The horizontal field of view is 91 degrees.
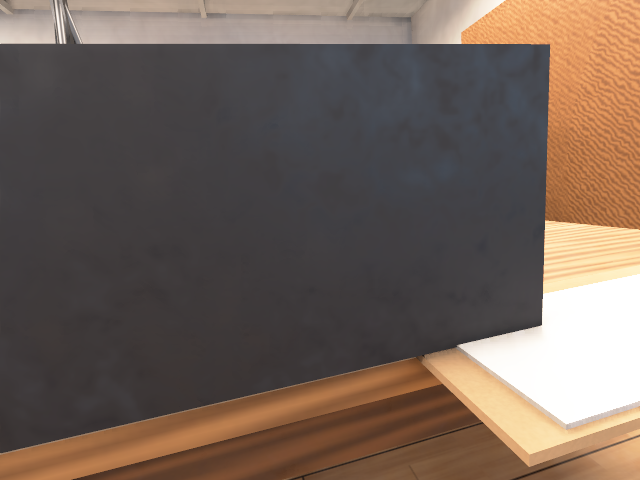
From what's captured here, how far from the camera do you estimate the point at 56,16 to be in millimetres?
1406

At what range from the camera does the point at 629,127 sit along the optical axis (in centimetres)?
194.6

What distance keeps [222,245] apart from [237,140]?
11.0 cm

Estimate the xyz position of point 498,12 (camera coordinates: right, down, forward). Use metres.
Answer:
(1.552, -1.979, 2.751)

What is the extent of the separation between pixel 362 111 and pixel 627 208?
2.534 meters

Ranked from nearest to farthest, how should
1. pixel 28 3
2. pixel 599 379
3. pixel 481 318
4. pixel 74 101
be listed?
pixel 74 101, pixel 599 379, pixel 481 318, pixel 28 3

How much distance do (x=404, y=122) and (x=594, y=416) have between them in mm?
340

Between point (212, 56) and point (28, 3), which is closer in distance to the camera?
point (212, 56)

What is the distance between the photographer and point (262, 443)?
435mm

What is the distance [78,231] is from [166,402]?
201 mm

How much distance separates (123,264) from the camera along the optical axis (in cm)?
31.5

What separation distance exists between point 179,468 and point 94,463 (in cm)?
10.1

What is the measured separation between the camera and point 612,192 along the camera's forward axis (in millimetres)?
2083

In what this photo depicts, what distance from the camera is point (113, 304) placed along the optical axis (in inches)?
12.54

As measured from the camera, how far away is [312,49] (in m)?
0.327

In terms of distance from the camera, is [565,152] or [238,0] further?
[238,0]

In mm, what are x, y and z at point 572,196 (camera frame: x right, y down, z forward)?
(1868, -322, 2340)

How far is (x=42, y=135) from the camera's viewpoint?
28.4cm

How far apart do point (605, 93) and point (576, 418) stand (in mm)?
2635

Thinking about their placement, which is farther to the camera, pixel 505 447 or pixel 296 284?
pixel 505 447

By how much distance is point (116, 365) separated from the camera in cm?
32.8

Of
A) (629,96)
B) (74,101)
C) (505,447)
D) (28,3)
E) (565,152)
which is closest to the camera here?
(74,101)

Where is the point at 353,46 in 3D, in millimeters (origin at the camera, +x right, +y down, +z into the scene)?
(36, -206, 336)
